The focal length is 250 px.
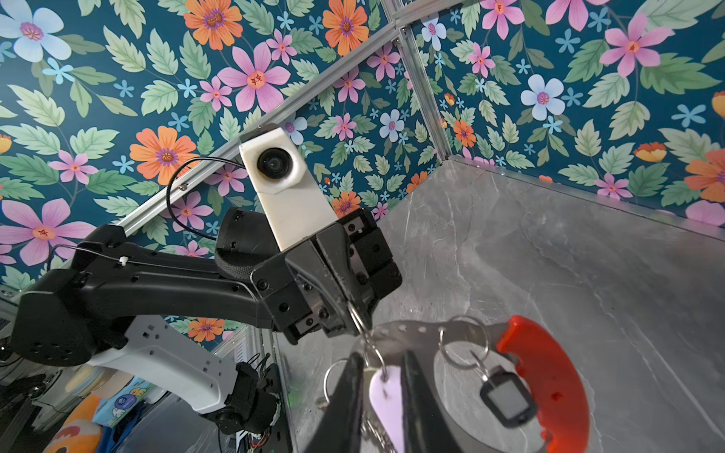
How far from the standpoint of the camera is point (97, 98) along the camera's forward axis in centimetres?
48.1

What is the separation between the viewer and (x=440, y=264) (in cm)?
57.6

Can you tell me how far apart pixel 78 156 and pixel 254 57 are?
1.269 feet

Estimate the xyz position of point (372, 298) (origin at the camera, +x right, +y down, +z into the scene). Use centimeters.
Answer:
(-0.5, 5.7, 19.2)

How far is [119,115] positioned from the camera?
50.2 cm

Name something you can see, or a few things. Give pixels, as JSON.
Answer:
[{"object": "silver split ring", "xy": [355, 313]}, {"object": "black-framed tag", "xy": [506, 400]}]

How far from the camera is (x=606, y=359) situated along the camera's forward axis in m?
0.342

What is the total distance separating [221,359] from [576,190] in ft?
2.468

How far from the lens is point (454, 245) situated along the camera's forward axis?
0.594 meters

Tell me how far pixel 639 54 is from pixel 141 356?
762mm

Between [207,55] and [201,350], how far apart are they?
54.0cm

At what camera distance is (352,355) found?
3.50 inches

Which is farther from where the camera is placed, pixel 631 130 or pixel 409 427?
pixel 631 130

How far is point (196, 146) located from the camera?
0.575 m

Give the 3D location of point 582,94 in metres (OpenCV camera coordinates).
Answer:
(0.351, -0.202, 0.442)

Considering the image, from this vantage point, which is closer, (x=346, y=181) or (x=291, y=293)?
(x=291, y=293)

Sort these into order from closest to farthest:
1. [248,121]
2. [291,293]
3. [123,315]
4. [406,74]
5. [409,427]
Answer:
[409,427]
[291,293]
[123,315]
[248,121]
[406,74]

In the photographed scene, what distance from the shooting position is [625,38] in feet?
1.163
